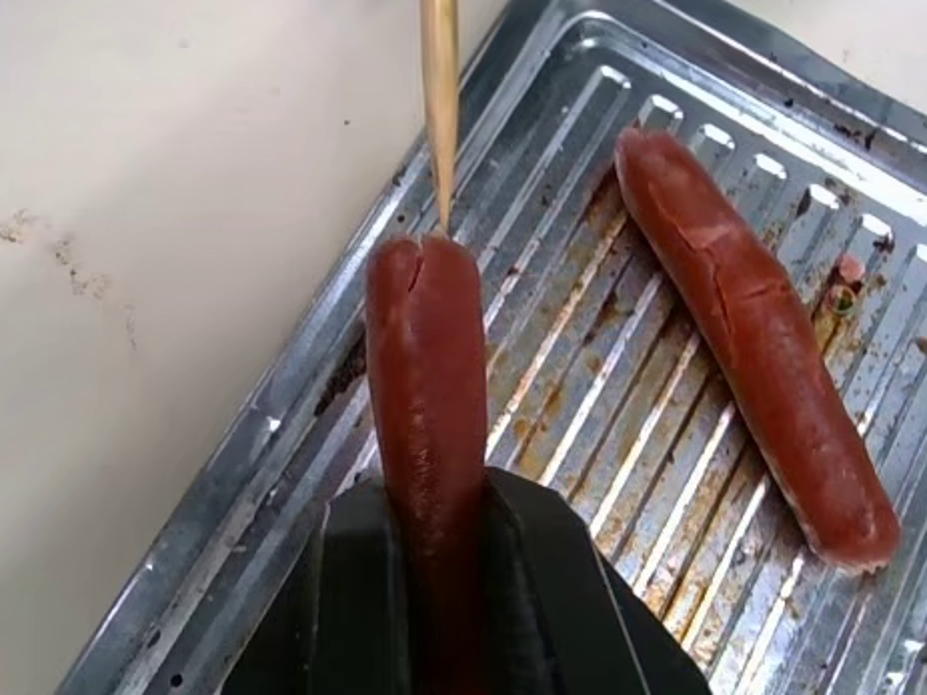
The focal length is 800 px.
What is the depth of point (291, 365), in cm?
14.8
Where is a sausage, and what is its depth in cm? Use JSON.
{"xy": [743, 303], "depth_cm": 15.1}
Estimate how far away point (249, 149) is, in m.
0.166
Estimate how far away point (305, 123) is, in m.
0.168
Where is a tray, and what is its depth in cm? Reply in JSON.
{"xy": [859, 687], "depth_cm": 14.9}
